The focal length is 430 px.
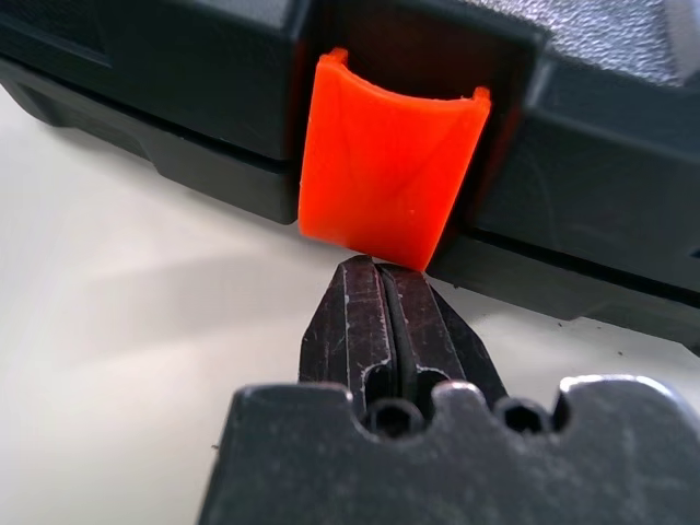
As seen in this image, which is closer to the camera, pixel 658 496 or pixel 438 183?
pixel 658 496

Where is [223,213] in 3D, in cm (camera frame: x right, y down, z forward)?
(-3.2, -1.3, 11.5)

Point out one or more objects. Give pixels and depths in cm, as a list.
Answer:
- little latch (391, 165): 7.0 cm

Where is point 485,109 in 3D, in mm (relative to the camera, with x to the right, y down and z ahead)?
(20, -22, 61)

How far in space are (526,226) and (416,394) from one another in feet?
0.110

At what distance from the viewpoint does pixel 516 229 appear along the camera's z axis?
73mm

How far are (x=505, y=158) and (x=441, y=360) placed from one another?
3.1 centimetres

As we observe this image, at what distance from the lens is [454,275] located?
95 mm

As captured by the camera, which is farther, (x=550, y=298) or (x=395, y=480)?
(x=550, y=298)

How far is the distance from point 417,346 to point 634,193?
38mm

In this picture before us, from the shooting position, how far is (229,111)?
71mm

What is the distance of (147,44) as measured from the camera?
6.6 centimetres

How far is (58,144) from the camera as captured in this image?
0.123 meters

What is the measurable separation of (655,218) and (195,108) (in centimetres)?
7.5

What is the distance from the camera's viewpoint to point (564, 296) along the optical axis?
3.46 inches

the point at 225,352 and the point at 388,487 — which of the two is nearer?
the point at 388,487

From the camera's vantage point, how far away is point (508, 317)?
0.341 ft

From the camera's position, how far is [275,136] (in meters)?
0.073
